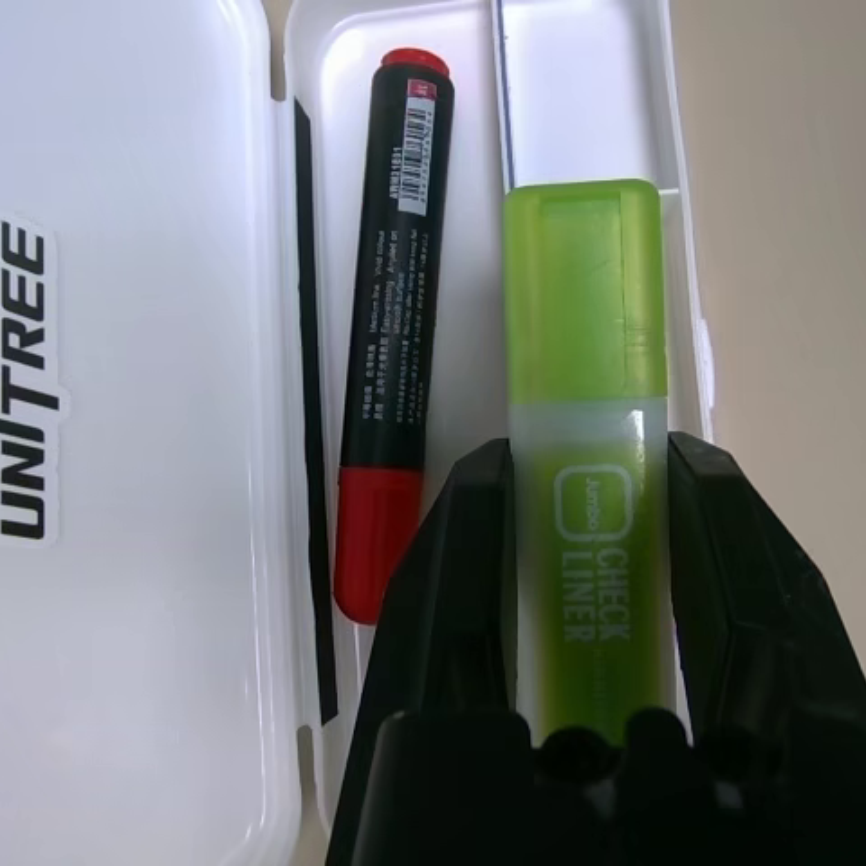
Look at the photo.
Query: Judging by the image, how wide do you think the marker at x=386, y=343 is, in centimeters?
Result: Approx. 1.8 centimeters
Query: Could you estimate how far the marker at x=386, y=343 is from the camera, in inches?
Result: Approx. 5.9 inches
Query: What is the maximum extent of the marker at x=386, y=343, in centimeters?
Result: Approx. 12.4 centimeters
